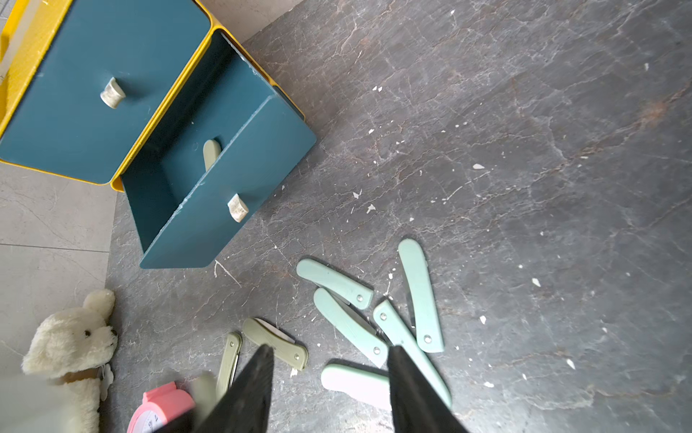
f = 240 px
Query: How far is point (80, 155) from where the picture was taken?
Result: About 21.7 cm.
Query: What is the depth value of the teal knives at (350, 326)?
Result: About 25.5 cm.
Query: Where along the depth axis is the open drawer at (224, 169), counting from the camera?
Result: About 19.4 cm.
